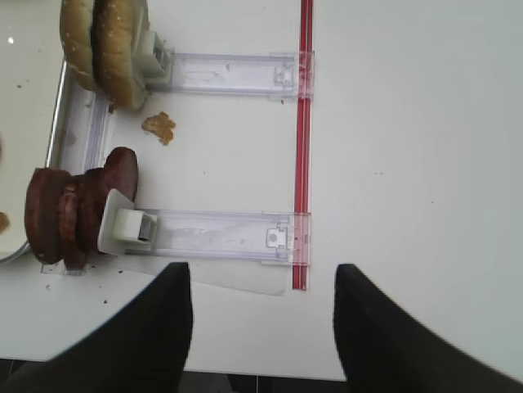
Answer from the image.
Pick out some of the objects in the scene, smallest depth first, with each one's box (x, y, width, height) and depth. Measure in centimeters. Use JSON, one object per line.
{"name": "brown burger bun", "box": [60, 0, 38, 91], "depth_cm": 23.6}
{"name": "brown burger bun", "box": [96, 0, 53, 111], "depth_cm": 26.5}
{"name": "white plastic pusher", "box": [98, 189, 213, 77], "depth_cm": 29.5}
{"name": "brown food crumb", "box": [0, 212, 10, 22], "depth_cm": 29.9}
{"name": "metal tray", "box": [0, 61, 73, 204], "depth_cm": 30.3}
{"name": "red strip", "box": [293, 0, 20, 290], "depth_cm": 31.6}
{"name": "brown food crumb", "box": [141, 111, 36, 34], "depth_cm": 31.7}
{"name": "white plastic pusher", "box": [133, 0, 181, 99], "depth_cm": 32.6}

